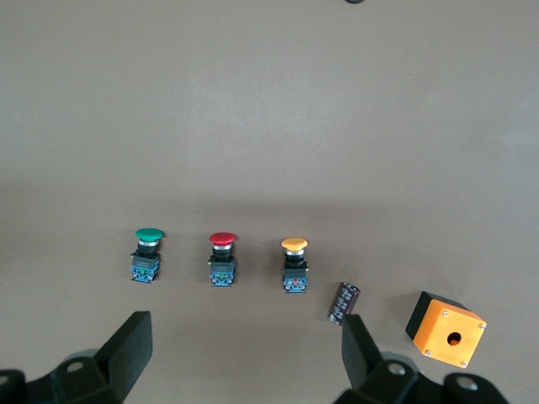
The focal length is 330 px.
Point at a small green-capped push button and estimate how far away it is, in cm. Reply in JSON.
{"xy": [148, 235], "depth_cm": 48.5}
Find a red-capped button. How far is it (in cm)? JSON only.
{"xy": [220, 239], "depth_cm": 48.8}
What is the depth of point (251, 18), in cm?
46.2
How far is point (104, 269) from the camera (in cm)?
51.9
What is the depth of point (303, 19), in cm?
46.3
